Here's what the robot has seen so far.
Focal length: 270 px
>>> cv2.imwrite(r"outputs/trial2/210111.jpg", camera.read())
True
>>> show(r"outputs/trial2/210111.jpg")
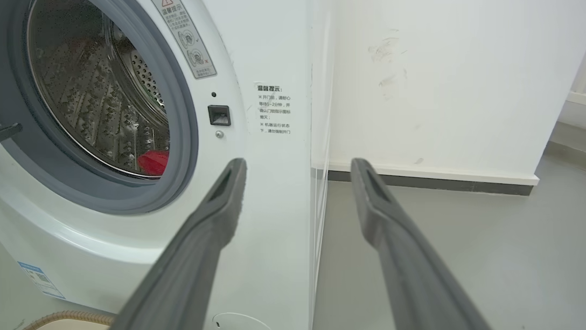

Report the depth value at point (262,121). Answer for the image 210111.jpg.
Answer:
about 9.9 in
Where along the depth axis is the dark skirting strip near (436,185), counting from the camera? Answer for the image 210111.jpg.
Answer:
about 35.4 in
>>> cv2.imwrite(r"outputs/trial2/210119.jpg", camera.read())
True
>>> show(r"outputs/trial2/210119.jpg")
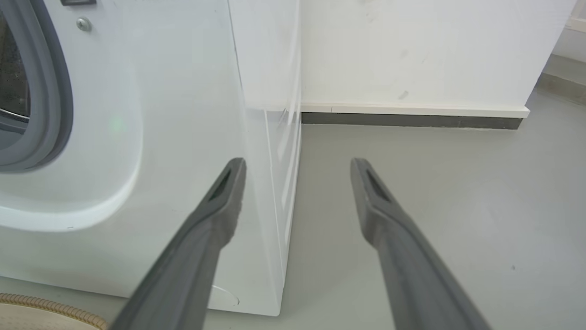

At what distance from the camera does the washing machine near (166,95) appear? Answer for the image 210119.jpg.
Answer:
about 6.7 in
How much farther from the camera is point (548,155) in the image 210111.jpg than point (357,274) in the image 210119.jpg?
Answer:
22.0 in
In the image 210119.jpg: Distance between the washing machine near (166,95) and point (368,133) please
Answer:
about 28.5 in
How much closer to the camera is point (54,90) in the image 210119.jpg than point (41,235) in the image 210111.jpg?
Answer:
9.7 in
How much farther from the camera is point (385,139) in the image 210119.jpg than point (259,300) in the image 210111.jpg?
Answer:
14.9 in
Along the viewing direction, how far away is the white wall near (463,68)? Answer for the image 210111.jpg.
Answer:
about 27.9 in
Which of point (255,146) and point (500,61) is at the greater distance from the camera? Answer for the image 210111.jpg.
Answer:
point (500,61)
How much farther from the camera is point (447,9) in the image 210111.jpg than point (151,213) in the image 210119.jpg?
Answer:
15.1 in
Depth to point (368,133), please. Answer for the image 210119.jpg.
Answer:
about 32.2 in
